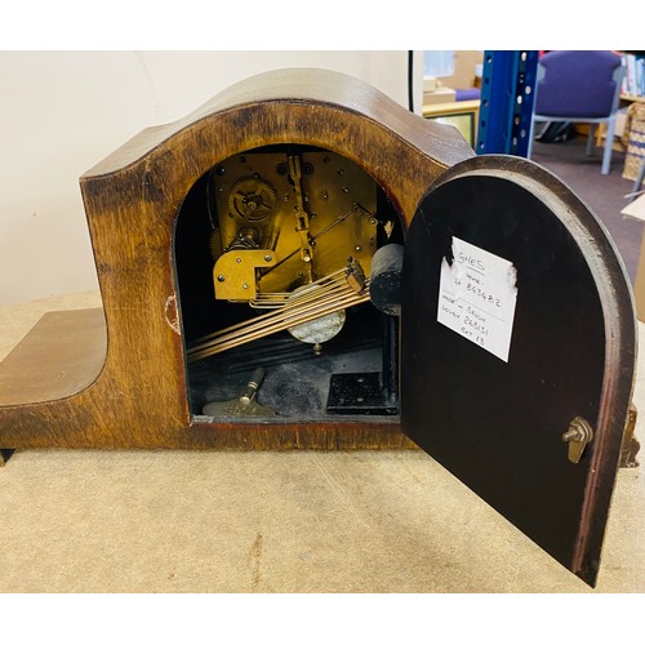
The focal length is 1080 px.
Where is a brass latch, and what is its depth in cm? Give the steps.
Location: (578, 437)
Edge pixels: (573, 462), (582, 418)
Apparent size = √((582 - 573)² + (462 - 418)²) = 45 px
True size ≈ 2.2 cm
Distance from the camera = focal length · true size / apparent size = 1080 · 2.2 / 45 = 52.8 cm
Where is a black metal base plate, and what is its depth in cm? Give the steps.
Location: (359, 395)
Edge pixels: (329, 391), (395, 400)
Apparent size = √((395 - 329)² + (400 - 391)²) = 67 px
True size ≈ 4.4 cm
Distance from the camera = focal length · true size / apparent size = 1080 · 4.4 / 67 = 70.9 cm
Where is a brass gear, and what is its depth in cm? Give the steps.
Location: (252, 199)
Edge pixels: (228, 199), (276, 199)
Apparent size = 276 - 228 = 48 px
True size ≈ 3.3 cm
Distance from the camera = focal length · true size / apparent size = 1080 · 3.3 / 48 = 74.2 cm
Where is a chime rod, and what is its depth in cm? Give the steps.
Location: (275, 325)
Edge pixels: (188, 355), (367, 293)
Apparent size = √((367 - 188)² + (355 - 293)²) = 189 px
True size ≈ 12.6 cm
Distance from the camera = focal length · true size / apparent size = 1080 · 12.6 / 189 = 72.0 cm
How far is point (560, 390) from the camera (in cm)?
53.9
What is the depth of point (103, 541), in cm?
64.9
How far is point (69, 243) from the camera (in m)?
1.001
